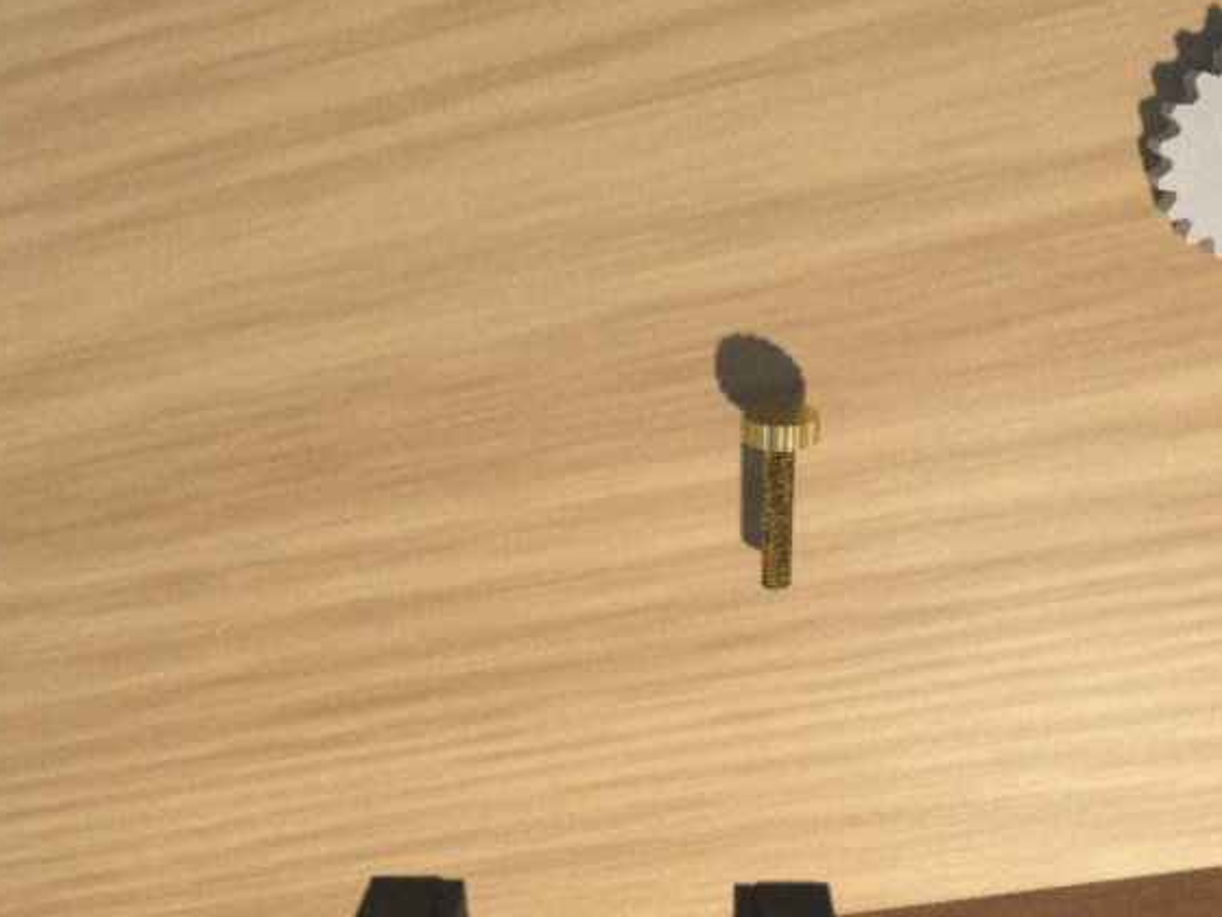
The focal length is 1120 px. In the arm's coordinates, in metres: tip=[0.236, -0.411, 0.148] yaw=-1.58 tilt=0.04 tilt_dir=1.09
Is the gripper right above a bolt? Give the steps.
Bolt: at (777, 479)
Going straight down, the gripper lands at: (695, 356)
Offset right in the picture ≈ 0.026 m
Offset up in the picture ≈ -0.033 m
Picture right, in the arm's axes = (cos(yaw), sin(yaw)) = (cos(-1.58), sin(-1.58)) = (-0.009, -1.000)
Picture up, in the arm's axes = (-sin(yaw), cos(yaw)) = (1.000, -0.009)
Move = offset right × picture right + offset up × picture up = 0.026 × (-0.009, -1.000) + (-0.033) × (1.000, -0.009) = (-0.033, -0.026) m
Target = tip + move = (0.236, -0.411) + (-0.033, -0.026) = (0.203, -0.437) m
Length of the move = √((-0.033)² + (-0.026)²) = 0.042 m
Lined up (within 0.02 m)? 0.042 ≥ 0.02, so no
